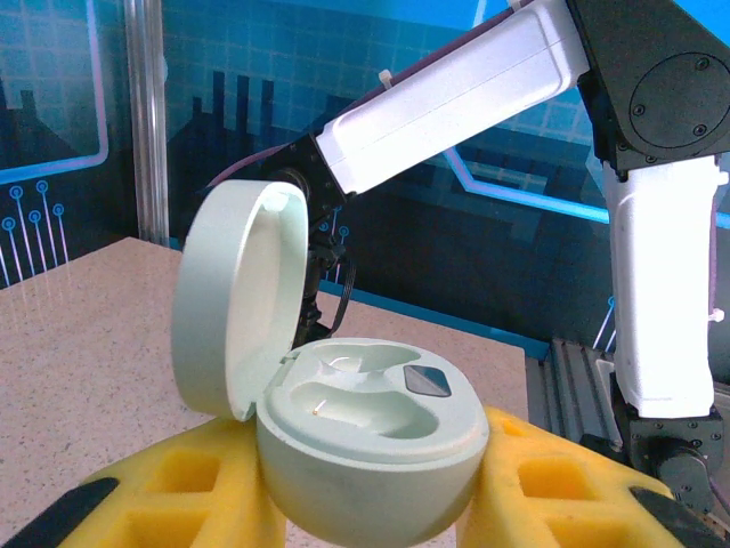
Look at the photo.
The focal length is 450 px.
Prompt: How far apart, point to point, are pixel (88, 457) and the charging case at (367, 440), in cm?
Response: Around 42.5 cm.

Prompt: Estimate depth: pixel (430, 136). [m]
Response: Depth: 0.308 m.

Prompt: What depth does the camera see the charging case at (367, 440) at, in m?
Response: Maybe 0.067 m.

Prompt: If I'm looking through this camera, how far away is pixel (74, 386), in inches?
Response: 18.1 in from the camera.

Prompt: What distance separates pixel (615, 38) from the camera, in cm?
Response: Estimated at 24.5 cm.

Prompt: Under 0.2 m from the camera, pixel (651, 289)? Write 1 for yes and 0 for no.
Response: 0

